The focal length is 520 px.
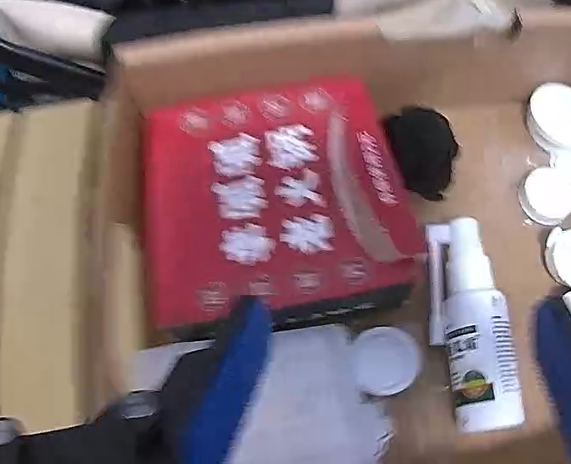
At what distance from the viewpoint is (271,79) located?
0.226 meters

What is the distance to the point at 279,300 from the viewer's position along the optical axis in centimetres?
19.4

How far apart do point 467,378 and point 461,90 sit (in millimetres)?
146

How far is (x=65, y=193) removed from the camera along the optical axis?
0.263 metres

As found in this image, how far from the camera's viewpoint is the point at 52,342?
0.232m

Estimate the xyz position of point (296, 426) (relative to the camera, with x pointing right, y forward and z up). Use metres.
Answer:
(0.002, 0.175, -0.069)

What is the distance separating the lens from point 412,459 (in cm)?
19.8

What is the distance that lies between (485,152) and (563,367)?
18.5 centimetres

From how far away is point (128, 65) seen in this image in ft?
0.684

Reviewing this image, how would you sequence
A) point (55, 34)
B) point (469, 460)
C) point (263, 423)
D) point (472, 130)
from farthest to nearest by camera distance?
point (55, 34) → point (472, 130) → point (469, 460) → point (263, 423)

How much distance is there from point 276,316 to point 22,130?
0.667ft

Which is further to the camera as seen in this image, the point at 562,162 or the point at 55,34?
the point at 55,34

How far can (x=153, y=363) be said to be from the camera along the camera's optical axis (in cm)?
18.4

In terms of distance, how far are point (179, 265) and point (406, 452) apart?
12.1 cm

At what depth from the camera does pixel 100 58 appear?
0.325 m

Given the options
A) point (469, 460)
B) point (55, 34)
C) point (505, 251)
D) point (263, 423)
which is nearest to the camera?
point (263, 423)

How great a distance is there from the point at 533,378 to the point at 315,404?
103 mm

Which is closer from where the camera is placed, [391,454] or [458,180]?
[391,454]

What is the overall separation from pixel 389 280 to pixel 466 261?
0.130ft

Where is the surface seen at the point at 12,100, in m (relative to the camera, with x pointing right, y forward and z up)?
(-0.219, 0.355, 0.093)

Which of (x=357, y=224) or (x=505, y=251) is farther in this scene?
(x=505, y=251)

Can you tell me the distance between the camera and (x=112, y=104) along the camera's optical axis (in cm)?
20.0

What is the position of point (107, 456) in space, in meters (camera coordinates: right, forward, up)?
(-0.029, 0.073, -0.035)
